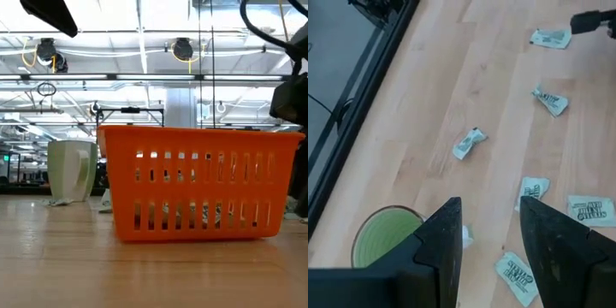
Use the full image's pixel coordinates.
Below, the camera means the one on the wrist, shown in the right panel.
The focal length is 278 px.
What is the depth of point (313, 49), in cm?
237.8
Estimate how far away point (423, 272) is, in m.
0.05
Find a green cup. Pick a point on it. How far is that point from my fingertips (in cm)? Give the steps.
Where the fingertips would meet: pixel (488, 204), depth ≈ 11.0 cm
Green cup: pixel (384, 235), depth ≈ 27.8 cm
Ahead = object depth - fingertip depth = 27.8 - 11.0 = 16.8 cm
Right of the fingertips ≈ -8.9 cm
Down from the fingertips ≈ 6.0 cm
Straight-line distance = √(ahead² + right² + down²) = √(16.8² + (-8.9)² + 6.0²) = 19.9 cm
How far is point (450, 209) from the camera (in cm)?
9.3
